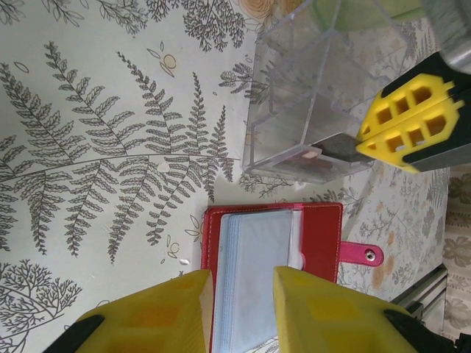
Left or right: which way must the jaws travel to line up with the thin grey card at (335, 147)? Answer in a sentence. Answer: To center on the thin grey card at (335, 147), the arm must translate right.
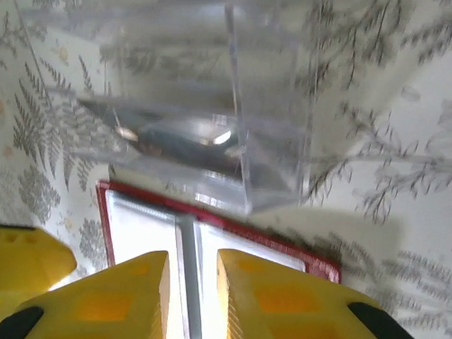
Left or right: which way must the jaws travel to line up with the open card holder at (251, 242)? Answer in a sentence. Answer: To center on the open card holder at (251, 242), the arm must translate right.
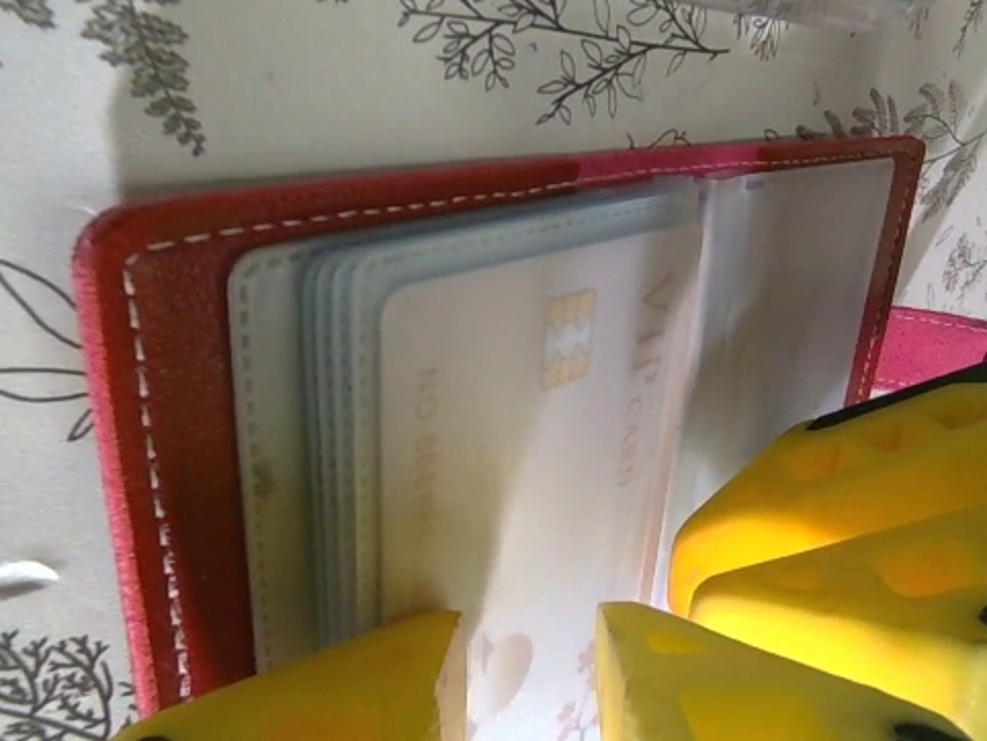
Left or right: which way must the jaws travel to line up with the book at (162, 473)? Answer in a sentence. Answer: To center on the book at (162, 473), the arm must translate left.
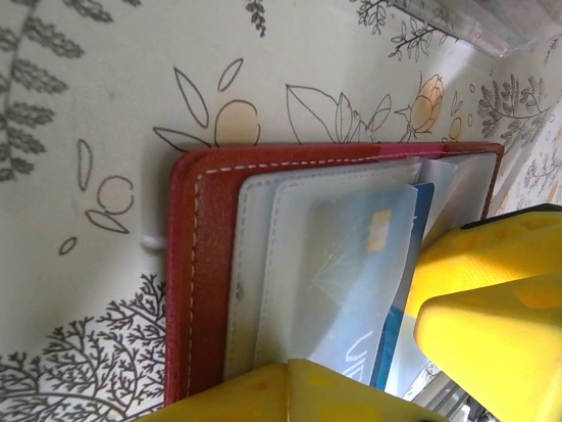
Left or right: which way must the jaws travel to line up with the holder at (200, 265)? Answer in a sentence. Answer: To center on the holder at (200, 265), the arm must translate left.
